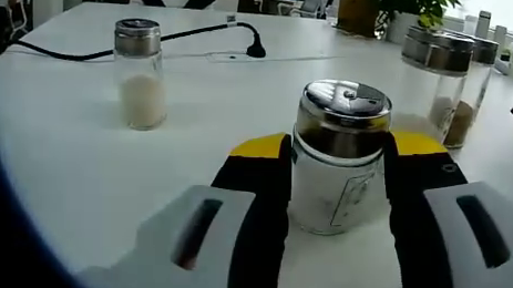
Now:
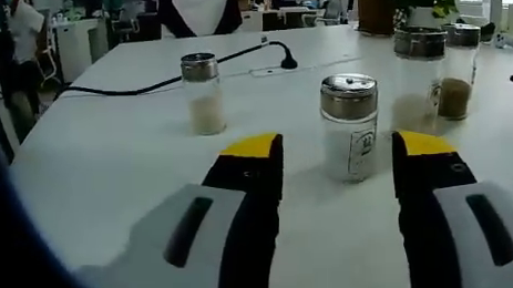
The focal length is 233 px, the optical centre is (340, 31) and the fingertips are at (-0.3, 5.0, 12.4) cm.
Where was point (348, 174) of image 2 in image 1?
[330, 227]
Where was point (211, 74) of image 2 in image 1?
[151, 49]
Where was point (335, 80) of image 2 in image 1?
[324, 89]
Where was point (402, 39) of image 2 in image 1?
[418, 40]
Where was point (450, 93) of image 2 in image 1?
[452, 117]
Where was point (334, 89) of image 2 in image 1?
[323, 103]
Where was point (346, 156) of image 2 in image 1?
[331, 206]
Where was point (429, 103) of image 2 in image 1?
[439, 132]
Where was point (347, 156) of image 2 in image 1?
[333, 207]
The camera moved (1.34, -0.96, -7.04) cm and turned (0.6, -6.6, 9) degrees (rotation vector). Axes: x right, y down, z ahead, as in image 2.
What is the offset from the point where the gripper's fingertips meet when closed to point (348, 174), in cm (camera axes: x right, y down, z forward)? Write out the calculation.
Same point in image 1: (330, 227)
Lens distortion: too large to triangulate
Depth by eye ≈ 16.2 cm
Right of the camera ≈ 0.7 cm
Down from the camera ≈ 11.5 cm
Offset = (right, down, depth) − fingertips = (0.7, 11.5, 16.2) − (-0.3, 5.0, 12.4) = (1.0, 6.5, 3.8) cm
If I closed now, would that point be between the fingertips? no
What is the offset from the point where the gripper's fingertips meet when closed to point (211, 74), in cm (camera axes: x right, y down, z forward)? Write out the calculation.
Same point in image 1: (151, 49)
Lens distortion: too large to triangulate
Depth by eye ≈ 22.1 cm
Right of the camera ≈ -13.9 cm
Down from the camera ≈ 4.7 cm
Offset = (right, down, depth) − fingertips = (-13.9, 4.7, 22.1) − (-0.3, 5.0, 12.4) = (-13.6, -0.3, 9.7) cm
If I closed now, would that point be between the fingertips? no
